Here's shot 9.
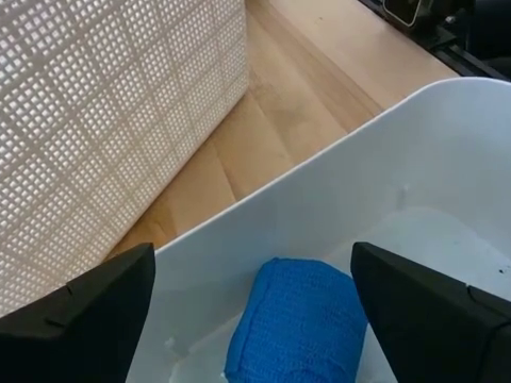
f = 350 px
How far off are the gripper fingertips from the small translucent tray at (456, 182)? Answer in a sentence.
The Euclidean distance from the gripper fingertips to the small translucent tray at (456, 182) is 5.1 in.
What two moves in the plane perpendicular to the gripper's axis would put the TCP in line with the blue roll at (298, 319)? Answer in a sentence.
Lining the jaws up with the blue roll at (298, 319) requires a translation of 0.7 in to the right and 1.4 in down.
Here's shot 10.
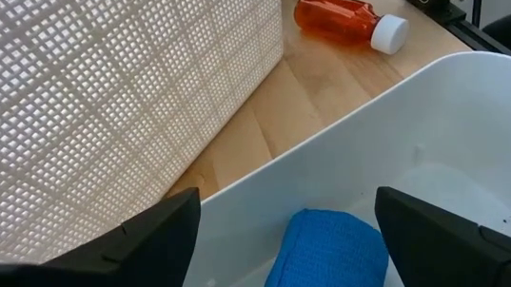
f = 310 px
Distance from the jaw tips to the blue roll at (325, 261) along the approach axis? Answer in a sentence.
Along the gripper's pointing direction, the blue roll at (325, 261) lies ahead of the fingertips by 0.5 in.
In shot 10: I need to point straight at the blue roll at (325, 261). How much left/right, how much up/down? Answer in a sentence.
For the TCP to aim directly at the blue roll at (325, 261), the required in-plane correction is 0.7 in to the right and 1.5 in down.
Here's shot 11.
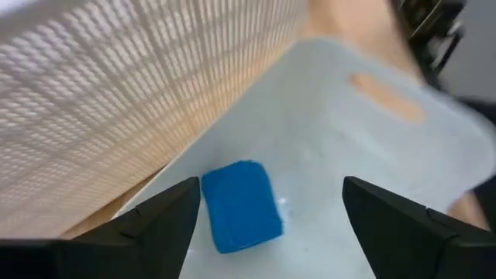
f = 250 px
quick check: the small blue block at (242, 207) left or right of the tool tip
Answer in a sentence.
Measured against the claw, the small blue block at (242, 207) lies left.
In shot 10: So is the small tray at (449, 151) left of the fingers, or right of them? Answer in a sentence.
With the gripper as reference, the small tray at (449, 151) sits to the right.
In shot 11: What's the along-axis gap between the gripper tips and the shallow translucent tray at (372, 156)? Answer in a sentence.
The axial distance from the jaws to the shallow translucent tray at (372, 156) is 4.5 in.
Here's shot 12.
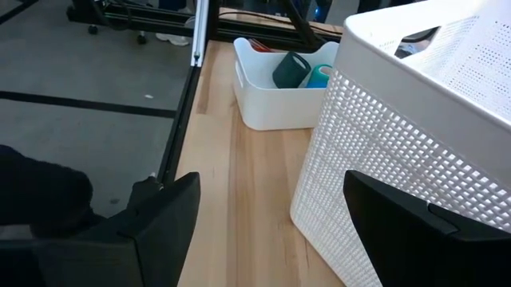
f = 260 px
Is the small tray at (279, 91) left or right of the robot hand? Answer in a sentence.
With respect to the fingers, the small tray at (279, 91) is located on the right.
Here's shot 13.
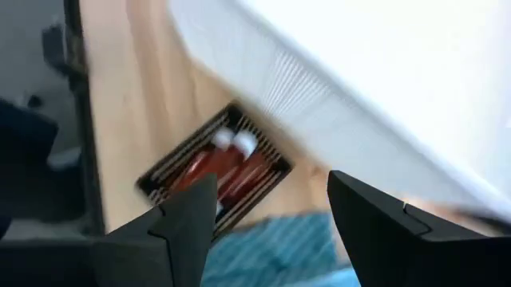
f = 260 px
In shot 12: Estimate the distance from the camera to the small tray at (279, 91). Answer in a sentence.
The camera depth at the small tray at (279, 91) is 13.2 in.
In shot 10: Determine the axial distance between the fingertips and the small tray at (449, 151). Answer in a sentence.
The approach depth from the fingertips to the small tray at (449, 151) is about 3.1 in.
